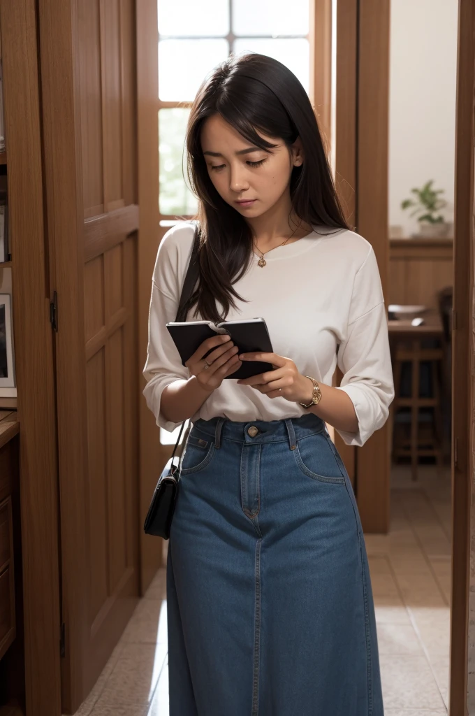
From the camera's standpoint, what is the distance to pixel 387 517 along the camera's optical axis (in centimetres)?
427

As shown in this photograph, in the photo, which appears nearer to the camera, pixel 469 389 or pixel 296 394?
pixel 296 394

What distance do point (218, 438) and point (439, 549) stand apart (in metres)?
2.61

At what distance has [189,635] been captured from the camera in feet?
5.84

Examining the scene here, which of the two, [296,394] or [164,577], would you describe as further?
[164,577]

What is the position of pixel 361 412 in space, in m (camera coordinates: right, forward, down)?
(0.26, 1.77, 0.11)

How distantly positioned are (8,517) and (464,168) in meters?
1.54

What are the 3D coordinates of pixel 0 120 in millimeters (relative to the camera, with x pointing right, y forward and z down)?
(-641, 2314, -641)

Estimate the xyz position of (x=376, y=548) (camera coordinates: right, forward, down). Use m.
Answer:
(0.66, 4.08, 0.91)

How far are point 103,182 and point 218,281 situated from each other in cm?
114

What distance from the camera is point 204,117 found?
5.74ft

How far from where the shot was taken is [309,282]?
6.00ft

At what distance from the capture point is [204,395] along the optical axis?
1762 mm

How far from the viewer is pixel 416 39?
5.60 meters

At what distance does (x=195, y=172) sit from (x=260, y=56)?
0.28 meters

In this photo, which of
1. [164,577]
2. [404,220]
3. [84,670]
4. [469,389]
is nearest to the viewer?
[469,389]

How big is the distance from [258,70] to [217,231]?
349 mm

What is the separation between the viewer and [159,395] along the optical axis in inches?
73.7

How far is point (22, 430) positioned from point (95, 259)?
64cm

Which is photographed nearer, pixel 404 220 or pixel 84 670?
pixel 84 670

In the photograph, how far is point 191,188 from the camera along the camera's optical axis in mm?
1904

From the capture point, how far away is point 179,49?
4.01m

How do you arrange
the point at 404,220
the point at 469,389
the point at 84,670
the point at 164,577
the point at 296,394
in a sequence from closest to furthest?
the point at 296,394, the point at 469,389, the point at 84,670, the point at 164,577, the point at 404,220
